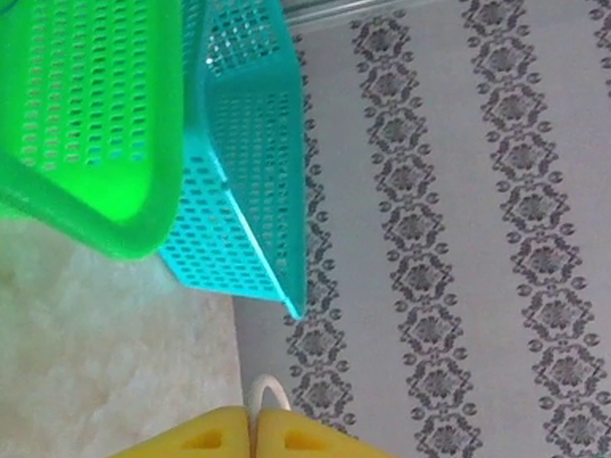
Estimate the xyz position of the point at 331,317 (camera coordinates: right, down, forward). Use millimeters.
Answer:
(30, 103, 747)

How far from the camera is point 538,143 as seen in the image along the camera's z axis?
72.8 centimetres

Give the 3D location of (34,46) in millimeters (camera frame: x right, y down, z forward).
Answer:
(-157, -105, 346)

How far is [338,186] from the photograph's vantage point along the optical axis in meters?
0.770

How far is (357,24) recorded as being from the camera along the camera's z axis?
79.7 cm

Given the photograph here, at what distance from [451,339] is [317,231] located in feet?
0.644

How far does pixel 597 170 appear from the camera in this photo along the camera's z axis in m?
0.710

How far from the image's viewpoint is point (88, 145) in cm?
32.3

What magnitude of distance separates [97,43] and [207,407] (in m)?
0.352

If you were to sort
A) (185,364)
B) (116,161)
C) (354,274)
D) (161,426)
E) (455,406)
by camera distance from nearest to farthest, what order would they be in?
1. (116,161)
2. (161,426)
3. (185,364)
4. (455,406)
5. (354,274)

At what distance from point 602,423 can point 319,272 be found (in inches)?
13.17

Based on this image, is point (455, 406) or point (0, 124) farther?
point (455, 406)

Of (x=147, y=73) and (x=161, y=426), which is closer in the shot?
(x=147, y=73)

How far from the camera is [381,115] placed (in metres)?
0.773

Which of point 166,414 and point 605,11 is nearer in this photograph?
point 166,414

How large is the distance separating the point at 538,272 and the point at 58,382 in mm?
534

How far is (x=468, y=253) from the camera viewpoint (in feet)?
2.383

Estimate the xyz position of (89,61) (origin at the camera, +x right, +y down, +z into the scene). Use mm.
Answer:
(-122, -95, 341)

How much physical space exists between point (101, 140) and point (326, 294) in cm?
46.6

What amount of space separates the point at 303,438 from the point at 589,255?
27.06 inches

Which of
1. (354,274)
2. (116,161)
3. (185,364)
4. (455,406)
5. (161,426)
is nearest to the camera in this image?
(116,161)

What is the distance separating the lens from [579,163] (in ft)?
2.349

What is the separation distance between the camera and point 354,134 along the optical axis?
2.548ft
